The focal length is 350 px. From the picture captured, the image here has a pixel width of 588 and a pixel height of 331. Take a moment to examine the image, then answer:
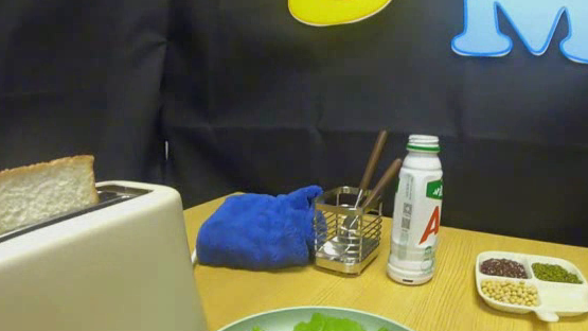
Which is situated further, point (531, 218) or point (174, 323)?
point (531, 218)

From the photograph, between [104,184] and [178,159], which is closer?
[104,184]

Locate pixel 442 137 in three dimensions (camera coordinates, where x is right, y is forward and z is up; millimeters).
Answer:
(277, 615, 68)

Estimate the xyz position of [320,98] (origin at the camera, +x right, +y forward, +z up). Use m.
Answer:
(0.055, 0.755, 0.172)

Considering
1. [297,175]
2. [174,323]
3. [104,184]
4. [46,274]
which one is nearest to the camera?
[46,274]

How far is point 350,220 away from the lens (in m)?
0.428

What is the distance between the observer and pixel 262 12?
83.1cm

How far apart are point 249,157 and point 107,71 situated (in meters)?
0.553

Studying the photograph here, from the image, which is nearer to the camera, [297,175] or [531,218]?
[531,218]

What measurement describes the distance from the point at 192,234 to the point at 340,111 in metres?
0.413

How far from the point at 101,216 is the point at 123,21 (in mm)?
1007

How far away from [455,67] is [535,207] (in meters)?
0.340

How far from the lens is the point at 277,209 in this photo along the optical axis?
49.9 cm

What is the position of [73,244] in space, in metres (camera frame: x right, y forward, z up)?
(-0.128, 0.165, -0.045)

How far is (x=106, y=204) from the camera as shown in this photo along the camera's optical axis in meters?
0.228

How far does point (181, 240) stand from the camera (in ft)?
0.807

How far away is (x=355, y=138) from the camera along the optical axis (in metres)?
0.715

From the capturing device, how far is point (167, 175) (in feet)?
3.521

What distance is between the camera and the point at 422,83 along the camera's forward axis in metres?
0.630

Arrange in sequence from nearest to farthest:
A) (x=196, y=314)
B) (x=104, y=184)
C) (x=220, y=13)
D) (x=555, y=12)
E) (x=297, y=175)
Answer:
(x=196, y=314), (x=104, y=184), (x=555, y=12), (x=297, y=175), (x=220, y=13)

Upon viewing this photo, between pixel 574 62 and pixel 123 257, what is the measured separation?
719 mm

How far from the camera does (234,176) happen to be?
91.0cm

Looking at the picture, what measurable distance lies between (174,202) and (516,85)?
0.597 m
